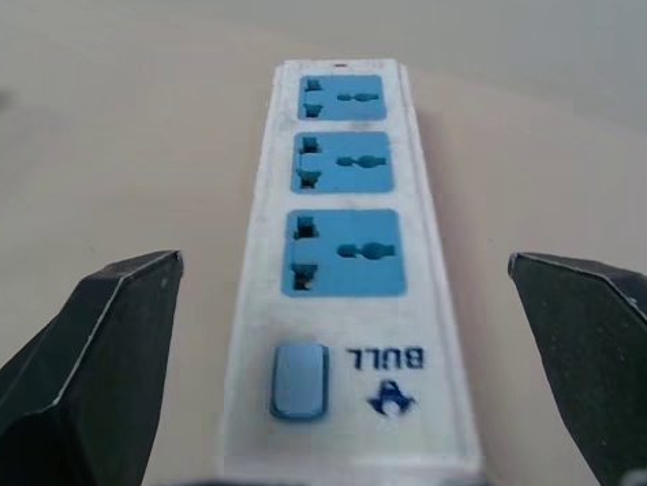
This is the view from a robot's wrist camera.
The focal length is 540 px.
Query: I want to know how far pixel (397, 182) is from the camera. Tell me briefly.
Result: Close to 16.8 cm.
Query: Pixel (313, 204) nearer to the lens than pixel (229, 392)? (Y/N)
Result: N
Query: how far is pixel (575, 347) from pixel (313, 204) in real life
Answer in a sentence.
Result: It comes to 9.2 cm.
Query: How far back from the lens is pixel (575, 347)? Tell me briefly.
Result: Estimated at 8.4 cm.
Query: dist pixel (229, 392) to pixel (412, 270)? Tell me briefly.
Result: About 5.6 cm.
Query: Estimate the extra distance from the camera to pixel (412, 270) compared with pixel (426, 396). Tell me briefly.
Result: Roughly 2.5 cm farther from the camera.
